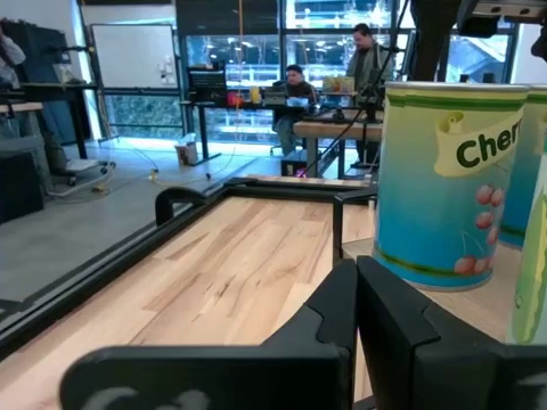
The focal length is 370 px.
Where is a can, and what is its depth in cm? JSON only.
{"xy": [450, 121], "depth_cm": 16.0}
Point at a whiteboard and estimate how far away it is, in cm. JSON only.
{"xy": [135, 47], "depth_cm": 484.0}
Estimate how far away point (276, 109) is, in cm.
453.8
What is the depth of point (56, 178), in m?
3.66
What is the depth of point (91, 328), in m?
0.38
